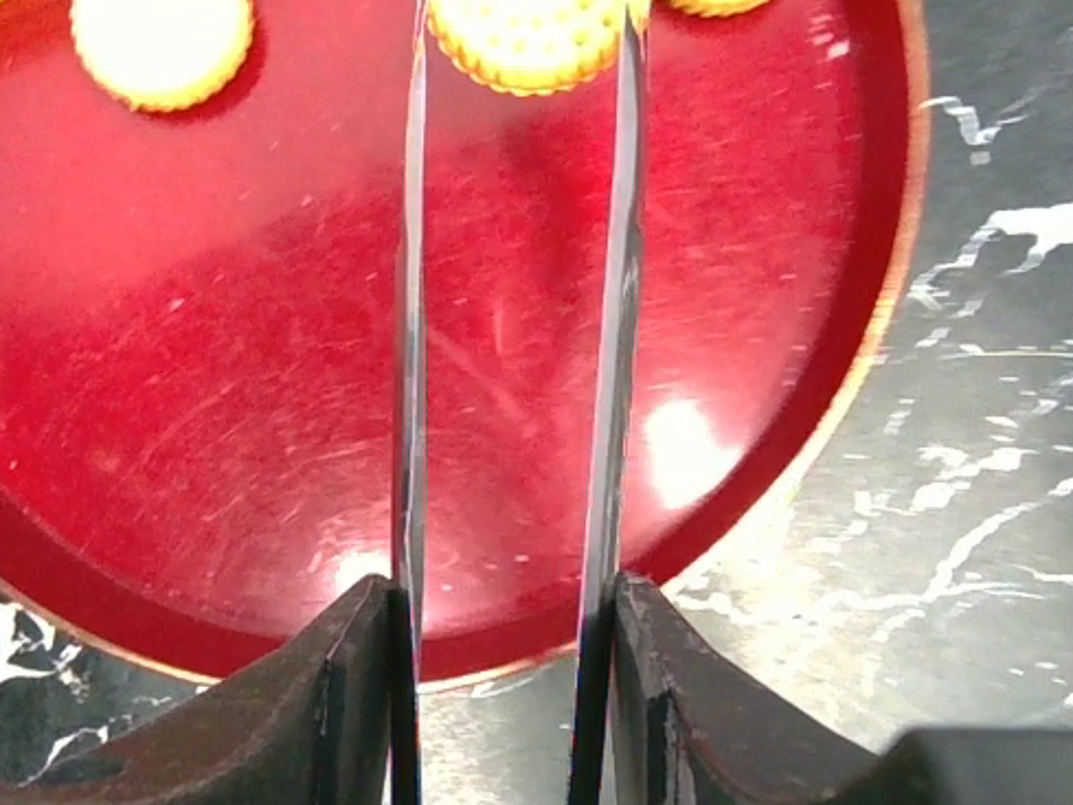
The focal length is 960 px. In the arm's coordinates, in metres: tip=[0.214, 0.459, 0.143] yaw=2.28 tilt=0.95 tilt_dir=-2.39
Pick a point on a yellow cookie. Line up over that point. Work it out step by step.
Yellow cookie: pixel (159, 1)
Going straight down, the gripper lands at: (539, 576)
Error right in the picture ≈ -0.101 m
Error up in the picture ≈ 0.157 m
Picture right, in the arm's axes = (cos(yaw), sin(yaw)) = (cos(2.28), sin(2.28)) = (-0.651, 0.759)
Picture up, in the arm's axes = (-sin(yaw), cos(yaw)) = (-0.759, -0.651)
Move = error right * picture right + error up * picture up = -0.101 * (-0.651, 0.759) + 0.157 * (-0.759, -0.651) = (-0.053, -0.179) m
Target = tip + move = (0.214, 0.459) + (-0.053, -0.179) = (0.161, 0.280) m
Distance to move = sqrt((-0.053)^2 + (-0.179)^2) = 0.187 m
Already lined up (within 0.02 m)? 0.187 >= 0.02, so no
